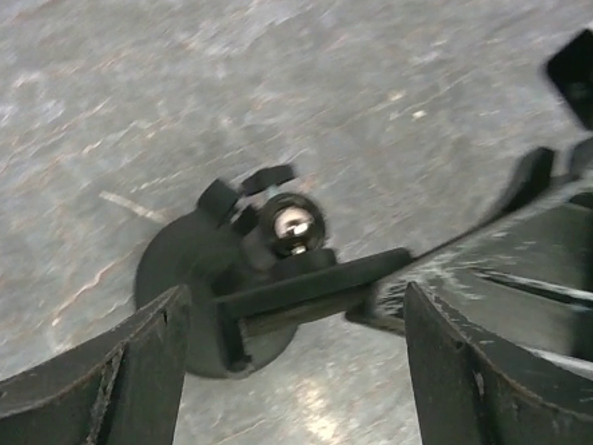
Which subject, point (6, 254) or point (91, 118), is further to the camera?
point (91, 118)

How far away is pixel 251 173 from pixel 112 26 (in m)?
0.147

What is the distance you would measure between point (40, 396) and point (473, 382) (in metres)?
0.068

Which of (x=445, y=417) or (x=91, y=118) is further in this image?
(x=91, y=118)

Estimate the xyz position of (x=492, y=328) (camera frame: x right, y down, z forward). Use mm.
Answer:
(63, 34, 167)

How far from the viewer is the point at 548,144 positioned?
464mm

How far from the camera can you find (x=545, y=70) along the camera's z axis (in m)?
0.247

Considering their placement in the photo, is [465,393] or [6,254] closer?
[465,393]

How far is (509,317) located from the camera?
6.61 inches

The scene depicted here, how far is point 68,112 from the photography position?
0.358 meters

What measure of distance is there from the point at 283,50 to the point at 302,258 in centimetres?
27.4

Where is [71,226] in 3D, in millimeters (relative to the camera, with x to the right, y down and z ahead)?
(-145, 3, 339)

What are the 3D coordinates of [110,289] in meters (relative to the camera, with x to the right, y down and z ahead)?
(-0.119, 0.043, 0.334)

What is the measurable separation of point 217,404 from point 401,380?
131mm

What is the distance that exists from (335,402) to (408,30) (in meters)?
0.315

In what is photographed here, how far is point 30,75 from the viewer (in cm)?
35.8

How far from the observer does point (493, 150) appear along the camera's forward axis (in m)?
0.445

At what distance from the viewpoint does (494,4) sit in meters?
0.492

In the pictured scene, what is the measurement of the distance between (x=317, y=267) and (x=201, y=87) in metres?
0.248

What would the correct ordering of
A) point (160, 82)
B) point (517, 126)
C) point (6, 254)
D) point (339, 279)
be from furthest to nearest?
point (517, 126) → point (160, 82) → point (6, 254) → point (339, 279)

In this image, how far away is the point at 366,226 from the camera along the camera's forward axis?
15.53 inches

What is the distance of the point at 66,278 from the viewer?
32.9 centimetres

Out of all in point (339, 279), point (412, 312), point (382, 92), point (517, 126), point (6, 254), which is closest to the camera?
point (412, 312)
